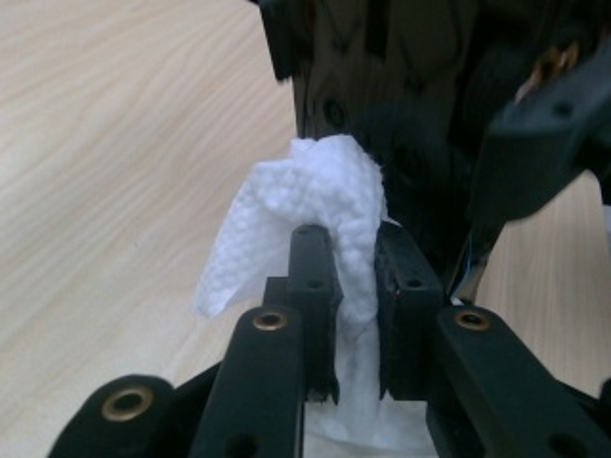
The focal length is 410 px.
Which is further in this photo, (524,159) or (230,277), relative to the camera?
(230,277)

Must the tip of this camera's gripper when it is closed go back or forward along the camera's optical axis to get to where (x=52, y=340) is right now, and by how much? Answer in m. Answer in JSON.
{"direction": "forward", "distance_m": 0.057}

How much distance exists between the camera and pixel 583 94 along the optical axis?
6.6 cm

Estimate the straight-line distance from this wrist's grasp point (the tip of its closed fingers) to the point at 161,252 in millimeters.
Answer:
127

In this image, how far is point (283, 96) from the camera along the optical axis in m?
0.323

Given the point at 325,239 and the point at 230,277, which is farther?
the point at 230,277

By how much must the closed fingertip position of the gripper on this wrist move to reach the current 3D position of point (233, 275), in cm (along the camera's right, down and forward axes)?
(-3.5, 1.0, 3.1)

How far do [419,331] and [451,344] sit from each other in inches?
0.47

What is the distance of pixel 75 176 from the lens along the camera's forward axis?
22.2cm

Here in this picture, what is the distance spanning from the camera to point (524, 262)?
281mm

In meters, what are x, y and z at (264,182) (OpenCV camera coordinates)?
(-0.012, -0.014, 0.121)

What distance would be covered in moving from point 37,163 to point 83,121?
0.138 ft

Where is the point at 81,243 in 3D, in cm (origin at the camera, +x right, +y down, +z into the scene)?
(-10.9, 0.7, 19.9)

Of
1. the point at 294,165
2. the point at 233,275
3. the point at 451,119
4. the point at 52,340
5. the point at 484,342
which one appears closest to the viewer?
the point at 484,342

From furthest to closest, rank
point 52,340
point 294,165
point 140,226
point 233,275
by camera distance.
1. point 140,226
2. point 52,340
3. point 233,275
4. point 294,165

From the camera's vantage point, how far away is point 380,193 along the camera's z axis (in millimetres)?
101

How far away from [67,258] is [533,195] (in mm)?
194

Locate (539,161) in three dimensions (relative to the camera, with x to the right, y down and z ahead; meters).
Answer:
(0.038, -0.011, 0.067)

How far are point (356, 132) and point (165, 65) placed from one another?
0.840 ft

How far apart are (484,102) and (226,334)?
152 millimetres

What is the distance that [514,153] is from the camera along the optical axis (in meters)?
0.067

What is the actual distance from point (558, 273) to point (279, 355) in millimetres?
284

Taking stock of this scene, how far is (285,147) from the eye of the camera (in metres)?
0.284

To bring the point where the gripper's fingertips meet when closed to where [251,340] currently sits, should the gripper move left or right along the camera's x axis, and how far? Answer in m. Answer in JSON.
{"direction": "left", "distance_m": 0.019}

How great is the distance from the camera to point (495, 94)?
0.075 meters

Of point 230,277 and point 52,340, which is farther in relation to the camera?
point 52,340

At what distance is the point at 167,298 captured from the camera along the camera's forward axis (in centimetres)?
19.4
